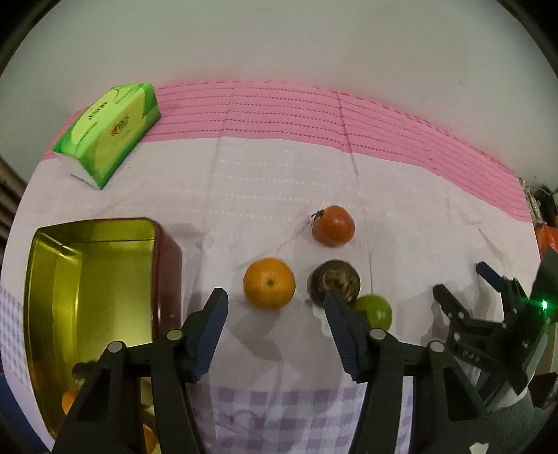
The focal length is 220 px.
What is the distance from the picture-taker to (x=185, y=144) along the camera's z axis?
22.1 cm

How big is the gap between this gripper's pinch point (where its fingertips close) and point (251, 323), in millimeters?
46

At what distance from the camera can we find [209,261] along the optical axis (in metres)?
0.172

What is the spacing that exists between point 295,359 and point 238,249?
10.2cm

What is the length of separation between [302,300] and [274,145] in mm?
167

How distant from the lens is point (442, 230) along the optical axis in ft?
0.681

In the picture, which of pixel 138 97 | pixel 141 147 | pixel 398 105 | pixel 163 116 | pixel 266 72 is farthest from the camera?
pixel 398 105

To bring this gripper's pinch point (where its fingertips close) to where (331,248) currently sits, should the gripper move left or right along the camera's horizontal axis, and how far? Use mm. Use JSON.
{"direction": "right", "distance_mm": 49}

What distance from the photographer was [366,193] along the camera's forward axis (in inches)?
8.44

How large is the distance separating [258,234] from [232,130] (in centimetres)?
13.9

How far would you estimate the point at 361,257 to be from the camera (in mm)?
187

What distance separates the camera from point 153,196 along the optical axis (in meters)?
0.191

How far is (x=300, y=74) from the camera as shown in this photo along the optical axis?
264 millimetres

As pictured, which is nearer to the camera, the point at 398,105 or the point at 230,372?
the point at 230,372

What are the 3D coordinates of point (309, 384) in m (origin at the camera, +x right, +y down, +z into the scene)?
(0.026, 0.117, 0.142)

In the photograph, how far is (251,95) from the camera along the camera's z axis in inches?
10.33

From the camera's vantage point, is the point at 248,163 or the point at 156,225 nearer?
the point at 156,225

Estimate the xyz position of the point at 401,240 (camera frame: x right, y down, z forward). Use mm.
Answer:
(129, 3, 198)

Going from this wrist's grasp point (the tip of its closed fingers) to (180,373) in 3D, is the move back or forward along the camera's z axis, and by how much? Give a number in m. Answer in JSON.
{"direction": "back", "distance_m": 0.074}

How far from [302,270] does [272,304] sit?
0.045 metres

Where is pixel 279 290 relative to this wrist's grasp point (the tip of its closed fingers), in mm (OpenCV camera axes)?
(1, 2, 14)

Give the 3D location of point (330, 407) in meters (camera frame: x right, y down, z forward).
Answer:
(0.044, 0.141, 0.134)

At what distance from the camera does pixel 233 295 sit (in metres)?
0.164

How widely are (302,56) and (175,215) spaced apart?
28.7 centimetres

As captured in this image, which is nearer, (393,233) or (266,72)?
(393,233)

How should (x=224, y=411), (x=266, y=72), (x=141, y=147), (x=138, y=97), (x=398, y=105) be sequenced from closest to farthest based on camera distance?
(x=224, y=411), (x=138, y=97), (x=141, y=147), (x=266, y=72), (x=398, y=105)

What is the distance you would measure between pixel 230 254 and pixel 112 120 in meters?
0.205
